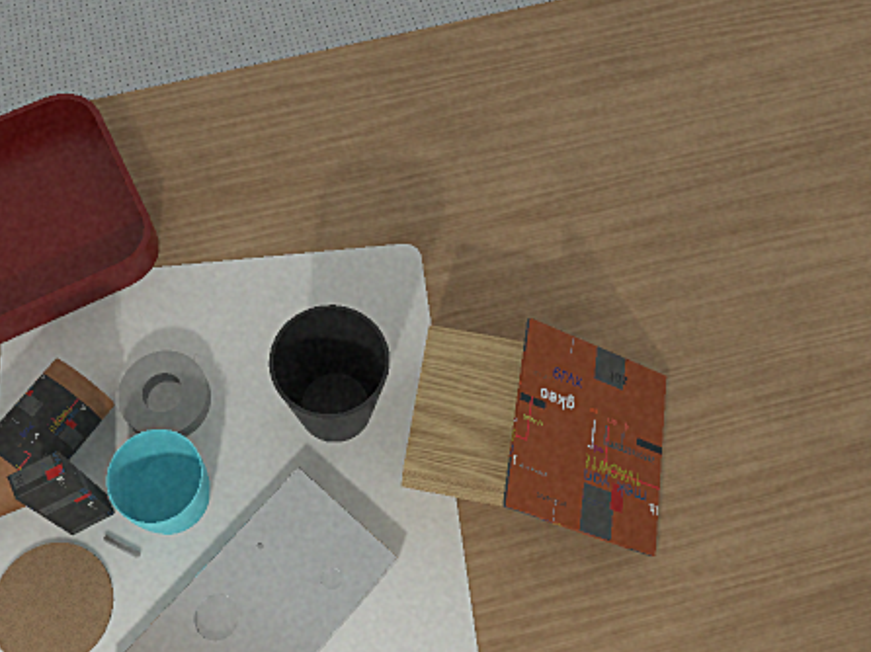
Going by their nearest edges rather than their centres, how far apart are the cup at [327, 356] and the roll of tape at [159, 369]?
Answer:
6.7 cm
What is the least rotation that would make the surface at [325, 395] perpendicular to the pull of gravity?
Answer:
0 deg
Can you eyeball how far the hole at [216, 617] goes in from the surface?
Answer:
0.7 cm
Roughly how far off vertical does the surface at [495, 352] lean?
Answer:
90 deg
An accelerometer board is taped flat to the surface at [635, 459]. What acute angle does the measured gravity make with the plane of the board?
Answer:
61 deg
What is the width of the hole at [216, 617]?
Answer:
3.1 cm
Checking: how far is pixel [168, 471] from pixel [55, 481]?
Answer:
13.0 cm
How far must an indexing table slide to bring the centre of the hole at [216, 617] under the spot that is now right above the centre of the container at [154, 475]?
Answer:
10.0 cm
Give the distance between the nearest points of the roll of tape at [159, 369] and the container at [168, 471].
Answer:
0.9 cm
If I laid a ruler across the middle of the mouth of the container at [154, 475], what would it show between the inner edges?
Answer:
6.6 cm
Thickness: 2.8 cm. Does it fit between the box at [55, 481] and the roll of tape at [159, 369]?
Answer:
yes
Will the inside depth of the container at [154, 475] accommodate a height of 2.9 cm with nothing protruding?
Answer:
yes
